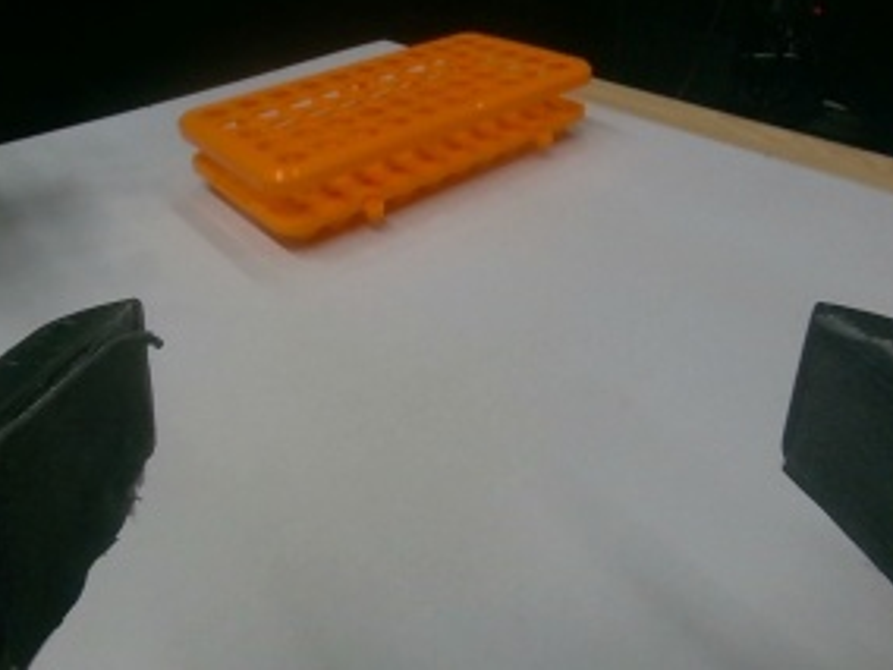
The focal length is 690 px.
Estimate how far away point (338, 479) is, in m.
0.240
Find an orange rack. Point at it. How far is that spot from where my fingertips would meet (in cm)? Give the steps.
Where the fingertips would meet: at (451, 331), depth ~ 11.2 cm
Orange rack: at (328, 146), depth ~ 36.5 cm
Ahead = object depth - fingertip depth = 36.5 - 11.2 = 25.3 cm
Right of the fingertips ~ -4.6 cm
Down from the fingertips ~ -8.4 cm
Total distance = sqrt(ahead**2 + right**2 + down**2) = sqrt(25.3**2 + (-4.6)**2 + (-8.4)**2) = 27.1 cm
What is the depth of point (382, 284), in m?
0.336
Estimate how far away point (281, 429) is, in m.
0.261
